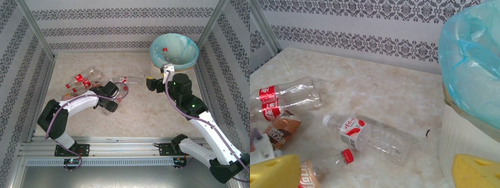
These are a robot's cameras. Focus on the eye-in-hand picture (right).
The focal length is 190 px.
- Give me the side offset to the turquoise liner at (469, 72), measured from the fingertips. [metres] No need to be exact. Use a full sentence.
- I need to move sideways to line up with the turquoise liner at (469, 72), and the move is 0.09m to the right.
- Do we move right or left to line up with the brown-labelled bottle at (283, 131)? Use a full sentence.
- The side of the gripper that the brown-labelled bottle at (283, 131) is on is the left.
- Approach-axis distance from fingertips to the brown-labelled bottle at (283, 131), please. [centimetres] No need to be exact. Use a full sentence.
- The gripper's remaining advance to be level with the brown-labelled bottle at (283, 131) is 30cm.
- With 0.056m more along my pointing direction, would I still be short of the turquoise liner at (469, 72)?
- yes
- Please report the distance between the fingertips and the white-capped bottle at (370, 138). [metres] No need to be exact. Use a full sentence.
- The white-capped bottle at (370, 138) is located 0.34m from the end effector's fingertips.
